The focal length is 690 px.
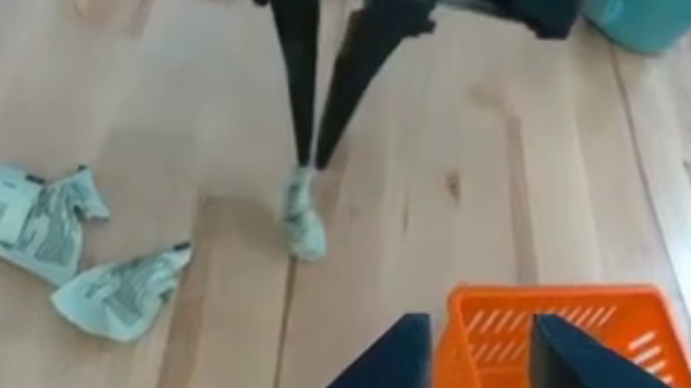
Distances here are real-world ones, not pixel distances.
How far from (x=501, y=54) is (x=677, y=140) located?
0.14 m

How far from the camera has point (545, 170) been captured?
0.41 m

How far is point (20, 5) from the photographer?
1.150 feet

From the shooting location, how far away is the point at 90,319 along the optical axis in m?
0.26

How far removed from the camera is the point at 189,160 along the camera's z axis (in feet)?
1.08

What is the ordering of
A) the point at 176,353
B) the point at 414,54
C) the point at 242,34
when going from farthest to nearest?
the point at 414,54
the point at 242,34
the point at 176,353

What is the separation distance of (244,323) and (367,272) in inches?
2.52

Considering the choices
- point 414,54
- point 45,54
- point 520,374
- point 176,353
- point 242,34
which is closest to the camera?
point 176,353

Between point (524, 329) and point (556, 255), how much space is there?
0.297 ft

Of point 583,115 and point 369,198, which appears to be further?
point 583,115

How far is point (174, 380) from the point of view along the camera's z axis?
0.27 meters

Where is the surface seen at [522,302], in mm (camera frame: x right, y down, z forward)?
(72, 44, 273)

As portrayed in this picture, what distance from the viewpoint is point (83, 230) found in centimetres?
29.1

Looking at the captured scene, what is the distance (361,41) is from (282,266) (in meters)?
0.10

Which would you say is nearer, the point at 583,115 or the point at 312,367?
the point at 312,367

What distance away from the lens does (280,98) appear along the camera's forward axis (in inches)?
14.55

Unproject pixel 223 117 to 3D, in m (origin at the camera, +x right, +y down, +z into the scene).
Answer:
(-0.058, -0.037, 0.351)

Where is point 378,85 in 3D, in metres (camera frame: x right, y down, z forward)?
(0.020, -0.061, 0.400)

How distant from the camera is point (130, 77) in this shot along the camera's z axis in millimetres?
346

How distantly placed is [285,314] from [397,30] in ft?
0.41

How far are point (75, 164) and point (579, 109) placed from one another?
1.013 ft

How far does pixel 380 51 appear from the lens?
281 mm

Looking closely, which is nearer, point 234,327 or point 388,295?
point 234,327
